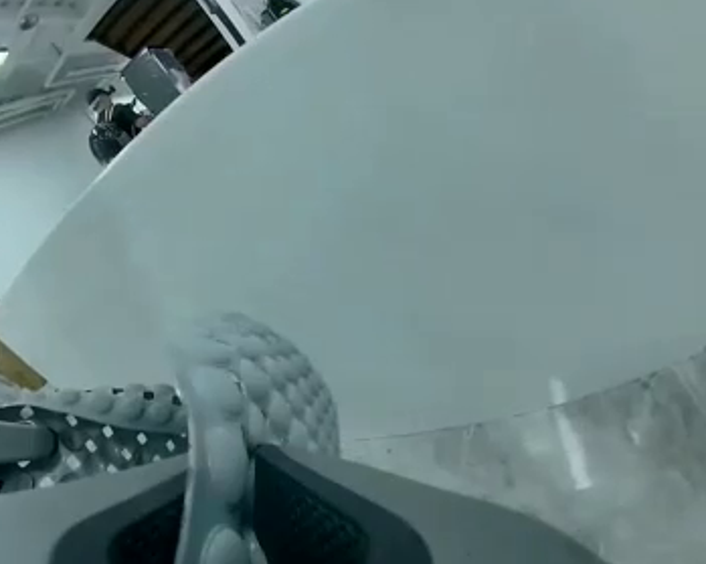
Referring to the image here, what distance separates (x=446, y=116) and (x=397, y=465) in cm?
47.2

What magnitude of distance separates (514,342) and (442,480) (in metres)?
0.230

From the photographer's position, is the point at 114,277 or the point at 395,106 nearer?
the point at 395,106

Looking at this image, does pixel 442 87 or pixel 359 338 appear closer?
pixel 442 87

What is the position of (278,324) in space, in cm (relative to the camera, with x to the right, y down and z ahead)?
(-8.4, 4.9, 33.8)

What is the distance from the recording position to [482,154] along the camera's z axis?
0.231m

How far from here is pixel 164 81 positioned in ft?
8.472

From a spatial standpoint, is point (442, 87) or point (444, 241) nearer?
point (442, 87)

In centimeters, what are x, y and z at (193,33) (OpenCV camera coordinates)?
(-188.6, -348.0, 312.3)

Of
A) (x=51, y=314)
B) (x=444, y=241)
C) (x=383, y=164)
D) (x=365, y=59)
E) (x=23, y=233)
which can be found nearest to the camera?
(x=365, y=59)

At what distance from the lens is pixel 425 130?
0.724ft

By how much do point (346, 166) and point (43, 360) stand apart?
2.451 feet

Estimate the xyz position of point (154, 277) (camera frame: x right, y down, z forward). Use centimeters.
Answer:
(-22.3, -0.7, 29.6)

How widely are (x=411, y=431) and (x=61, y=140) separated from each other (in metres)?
4.920

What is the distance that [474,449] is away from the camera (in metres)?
0.433

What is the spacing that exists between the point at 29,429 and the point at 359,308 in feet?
1.003

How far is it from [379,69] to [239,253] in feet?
0.644

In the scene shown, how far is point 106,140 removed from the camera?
1840 millimetres

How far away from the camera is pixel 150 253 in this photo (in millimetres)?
276

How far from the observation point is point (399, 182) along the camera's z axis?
0.802ft

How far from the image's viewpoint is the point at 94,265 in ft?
0.927

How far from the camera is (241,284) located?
11.92 inches

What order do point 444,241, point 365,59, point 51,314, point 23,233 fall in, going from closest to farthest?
point 365,59
point 444,241
point 51,314
point 23,233
